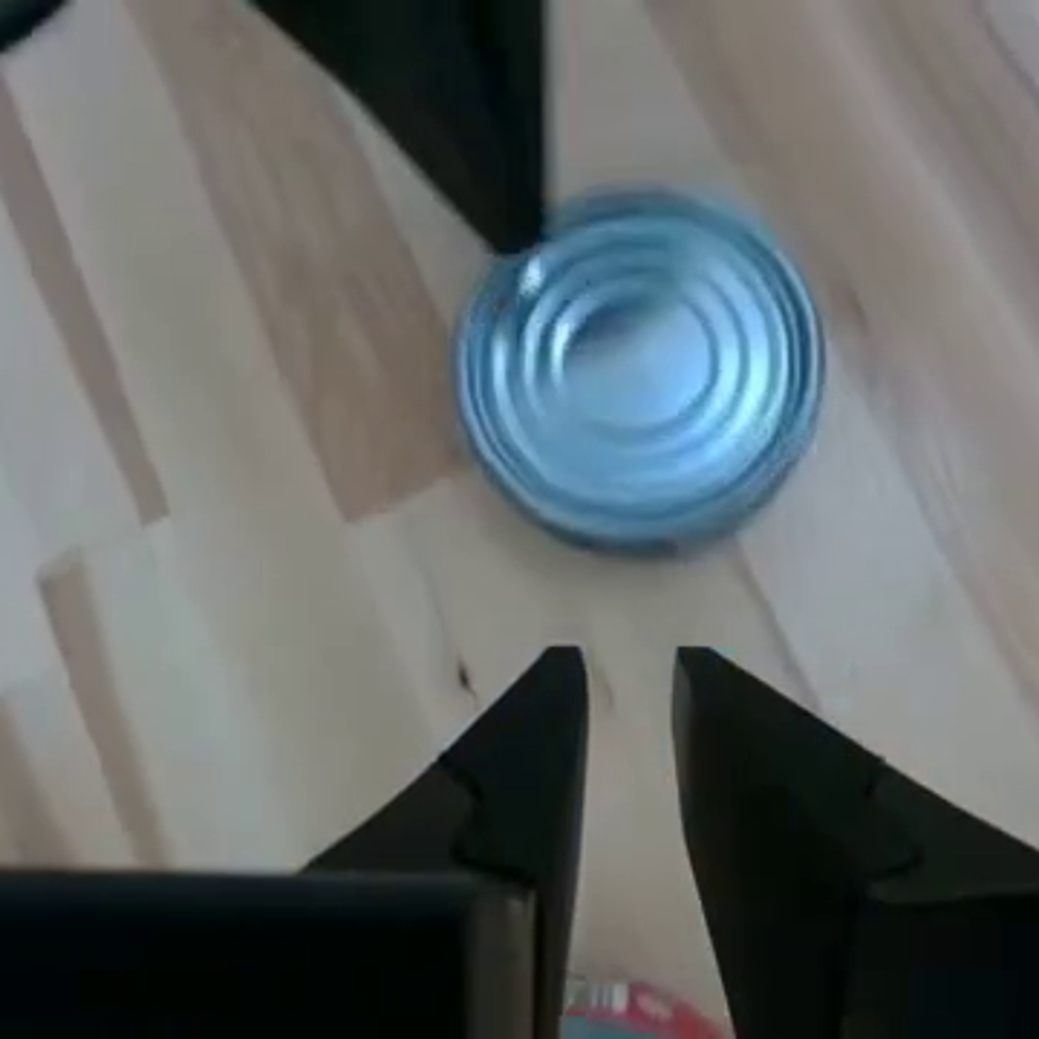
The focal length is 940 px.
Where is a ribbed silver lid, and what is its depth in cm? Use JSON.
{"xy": [639, 333], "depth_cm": 23.7}
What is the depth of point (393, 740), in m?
0.240
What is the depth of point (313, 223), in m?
0.264
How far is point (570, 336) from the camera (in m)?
0.238
